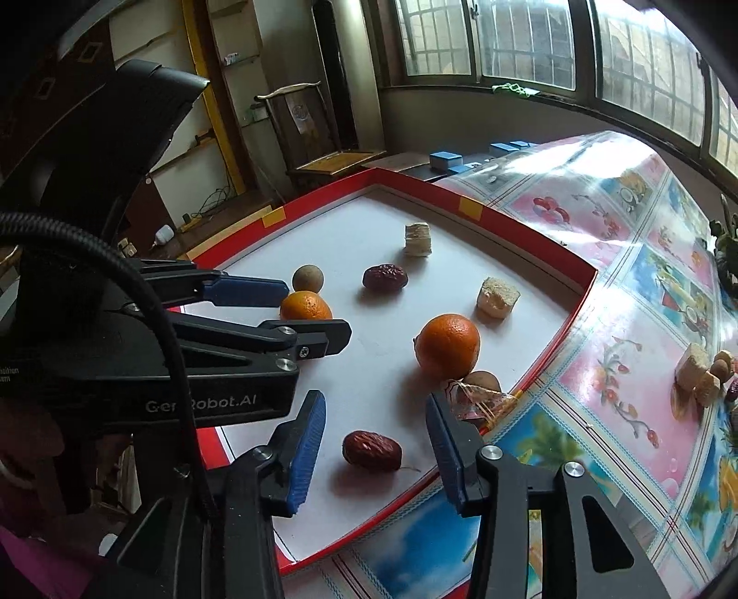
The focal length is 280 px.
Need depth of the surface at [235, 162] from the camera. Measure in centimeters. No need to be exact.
151

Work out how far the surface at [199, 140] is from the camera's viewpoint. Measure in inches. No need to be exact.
51

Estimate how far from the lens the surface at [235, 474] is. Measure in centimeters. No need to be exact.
6

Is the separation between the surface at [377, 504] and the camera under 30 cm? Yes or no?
Yes.

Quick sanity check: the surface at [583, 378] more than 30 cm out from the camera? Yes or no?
No.

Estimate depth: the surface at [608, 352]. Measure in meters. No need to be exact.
0.15

